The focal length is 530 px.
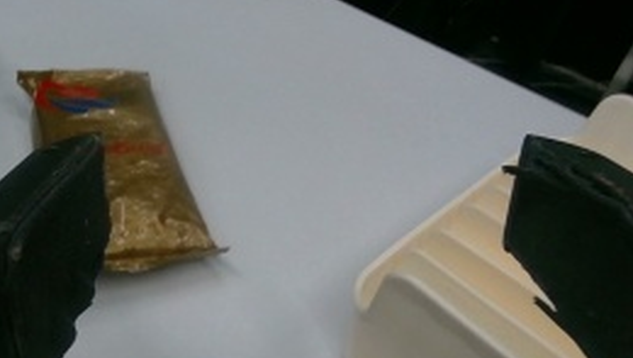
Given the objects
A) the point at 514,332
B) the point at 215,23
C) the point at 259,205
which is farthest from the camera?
the point at 215,23

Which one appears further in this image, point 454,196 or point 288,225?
point 454,196

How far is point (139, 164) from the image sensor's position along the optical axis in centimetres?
29.7

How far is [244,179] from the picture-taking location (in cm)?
34.6

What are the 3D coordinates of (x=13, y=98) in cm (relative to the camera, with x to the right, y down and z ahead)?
(-22.2, -5.9, 36.1)

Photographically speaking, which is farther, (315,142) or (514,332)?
(315,142)

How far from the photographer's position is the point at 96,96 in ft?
1.105

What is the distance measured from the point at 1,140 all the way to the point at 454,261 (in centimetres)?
28.6

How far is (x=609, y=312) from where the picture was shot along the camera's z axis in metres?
0.079

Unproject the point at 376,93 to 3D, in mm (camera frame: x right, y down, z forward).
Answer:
(51, -75, 470)

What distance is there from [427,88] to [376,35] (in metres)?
0.111

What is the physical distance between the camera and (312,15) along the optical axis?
581mm

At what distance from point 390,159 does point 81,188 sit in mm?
326

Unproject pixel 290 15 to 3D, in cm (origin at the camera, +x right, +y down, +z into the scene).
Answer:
(-2.8, -17.9, 57.1)

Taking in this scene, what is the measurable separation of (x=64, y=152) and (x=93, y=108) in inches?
10.35

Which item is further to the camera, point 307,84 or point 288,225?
point 307,84

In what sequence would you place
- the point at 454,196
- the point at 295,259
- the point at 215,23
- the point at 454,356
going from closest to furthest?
1. the point at 454,356
2. the point at 295,259
3. the point at 454,196
4. the point at 215,23

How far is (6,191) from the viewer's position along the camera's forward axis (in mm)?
72

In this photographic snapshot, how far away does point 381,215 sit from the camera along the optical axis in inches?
13.59

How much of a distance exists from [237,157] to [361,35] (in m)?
0.263

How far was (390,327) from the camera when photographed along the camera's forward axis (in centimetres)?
20.2

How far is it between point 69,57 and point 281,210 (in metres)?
0.240

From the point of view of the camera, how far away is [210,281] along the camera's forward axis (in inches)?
10.93
